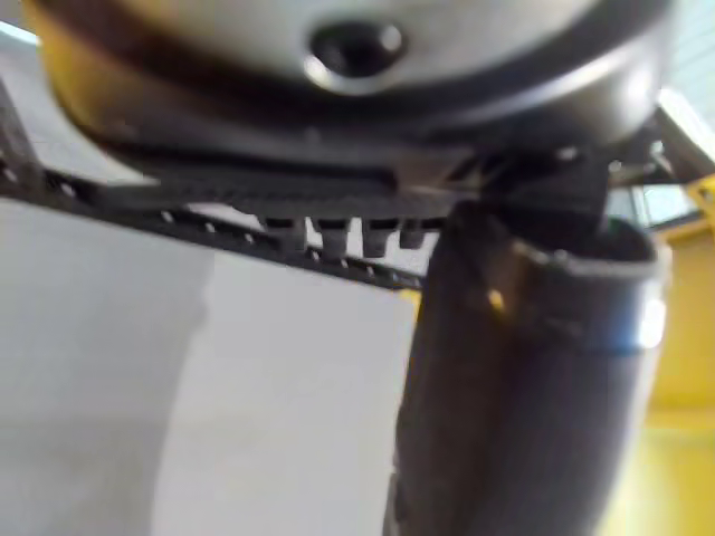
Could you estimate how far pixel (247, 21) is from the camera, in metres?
0.039 metres

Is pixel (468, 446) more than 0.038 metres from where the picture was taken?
Yes

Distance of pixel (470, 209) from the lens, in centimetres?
5.6 centimetres

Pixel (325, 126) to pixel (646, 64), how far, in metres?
0.044 metres

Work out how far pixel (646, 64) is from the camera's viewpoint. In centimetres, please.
4.4 centimetres

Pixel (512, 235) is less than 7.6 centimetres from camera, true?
Yes

